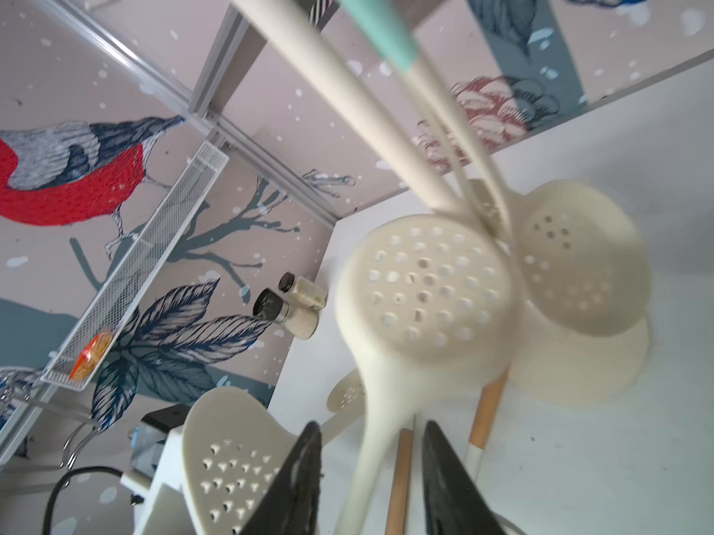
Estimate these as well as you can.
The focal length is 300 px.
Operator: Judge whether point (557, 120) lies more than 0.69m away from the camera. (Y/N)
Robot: N.
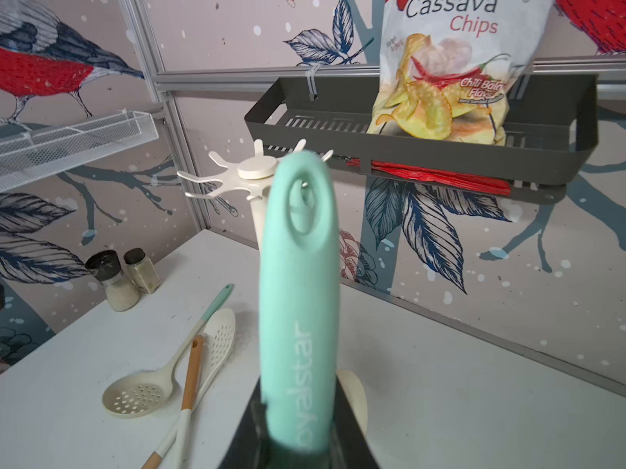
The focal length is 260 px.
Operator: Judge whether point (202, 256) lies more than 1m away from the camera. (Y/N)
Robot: N.
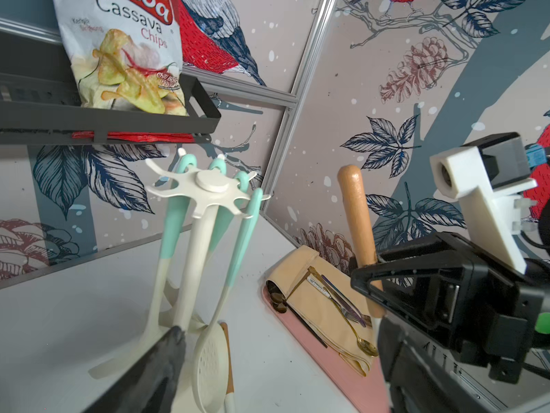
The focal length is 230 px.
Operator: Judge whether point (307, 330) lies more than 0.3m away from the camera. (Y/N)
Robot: Y.
